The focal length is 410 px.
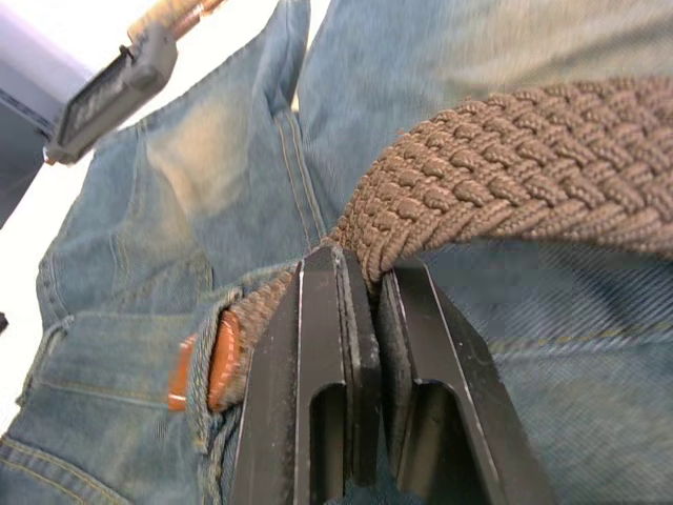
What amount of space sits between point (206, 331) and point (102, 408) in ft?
0.411

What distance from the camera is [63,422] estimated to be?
231mm

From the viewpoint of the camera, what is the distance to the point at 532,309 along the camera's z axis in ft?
0.374

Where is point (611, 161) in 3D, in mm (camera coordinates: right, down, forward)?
(44, -13, 64)

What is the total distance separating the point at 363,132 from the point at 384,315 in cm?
14.6

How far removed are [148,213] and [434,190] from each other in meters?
0.265

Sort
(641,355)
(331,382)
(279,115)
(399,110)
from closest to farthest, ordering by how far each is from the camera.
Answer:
(331,382)
(641,355)
(399,110)
(279,115)

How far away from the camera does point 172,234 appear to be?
10.40 inches

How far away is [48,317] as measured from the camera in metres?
0.297

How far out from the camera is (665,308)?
0.098m

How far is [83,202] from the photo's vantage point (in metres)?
0.348

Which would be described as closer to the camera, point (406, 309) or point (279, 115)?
point (406, 309)

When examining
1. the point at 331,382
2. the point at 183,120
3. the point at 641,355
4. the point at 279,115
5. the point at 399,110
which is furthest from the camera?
the point at 183,120

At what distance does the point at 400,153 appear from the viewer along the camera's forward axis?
84mm

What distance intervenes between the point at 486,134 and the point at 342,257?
35 mm

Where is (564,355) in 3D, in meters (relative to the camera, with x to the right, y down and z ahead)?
(0.060, 0.028, 0.106)

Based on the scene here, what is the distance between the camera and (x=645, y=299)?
101mm

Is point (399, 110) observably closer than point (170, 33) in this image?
Yes

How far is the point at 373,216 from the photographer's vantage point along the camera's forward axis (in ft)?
0.272

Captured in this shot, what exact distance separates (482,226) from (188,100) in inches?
14.67

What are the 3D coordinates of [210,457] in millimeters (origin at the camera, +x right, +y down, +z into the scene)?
(-42, 72, 139)

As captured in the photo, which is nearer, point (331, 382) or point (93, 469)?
point (331, 382)

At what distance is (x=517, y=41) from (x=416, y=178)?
0.143 m
